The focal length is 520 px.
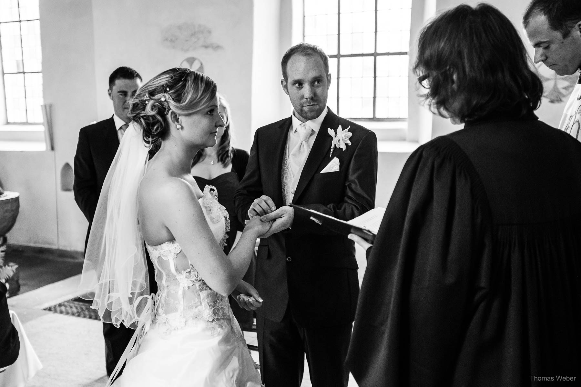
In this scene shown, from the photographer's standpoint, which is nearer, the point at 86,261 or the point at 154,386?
the point at 154,386

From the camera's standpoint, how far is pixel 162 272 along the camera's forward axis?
2.12m

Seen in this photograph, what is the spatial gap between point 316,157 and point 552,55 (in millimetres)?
1138

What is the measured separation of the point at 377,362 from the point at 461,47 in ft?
2.87

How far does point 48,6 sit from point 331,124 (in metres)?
5.69

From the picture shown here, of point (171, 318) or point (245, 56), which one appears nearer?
point (171, 318)

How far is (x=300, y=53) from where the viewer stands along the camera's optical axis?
8.85 feet

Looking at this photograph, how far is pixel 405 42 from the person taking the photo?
5.71 metres

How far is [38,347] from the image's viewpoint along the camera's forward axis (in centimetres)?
426

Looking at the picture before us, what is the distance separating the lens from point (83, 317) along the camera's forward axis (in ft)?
16.1

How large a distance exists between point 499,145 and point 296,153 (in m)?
1.44

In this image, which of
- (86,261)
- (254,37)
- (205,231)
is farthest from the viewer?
(254,37)

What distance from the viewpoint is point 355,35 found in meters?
5.93

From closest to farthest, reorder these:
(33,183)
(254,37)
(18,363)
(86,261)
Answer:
(86,261)
(18,363)
(254,37)
(33,183)

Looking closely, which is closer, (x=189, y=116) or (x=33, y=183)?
(x=189, y=116)

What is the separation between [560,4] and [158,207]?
181 centimetres

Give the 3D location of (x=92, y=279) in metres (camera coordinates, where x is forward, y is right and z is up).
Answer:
(2.54, -0.97, -0.42)

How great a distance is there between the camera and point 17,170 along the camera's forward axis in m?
7.24

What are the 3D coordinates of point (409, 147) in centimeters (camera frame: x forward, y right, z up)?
(541, 124, 48)

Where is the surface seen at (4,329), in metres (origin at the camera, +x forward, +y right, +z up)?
(2.45, -1.35, -0.64)

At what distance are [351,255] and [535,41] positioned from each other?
1.28 meters

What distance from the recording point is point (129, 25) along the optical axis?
20.1 ft

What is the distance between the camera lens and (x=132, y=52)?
6.15 meters
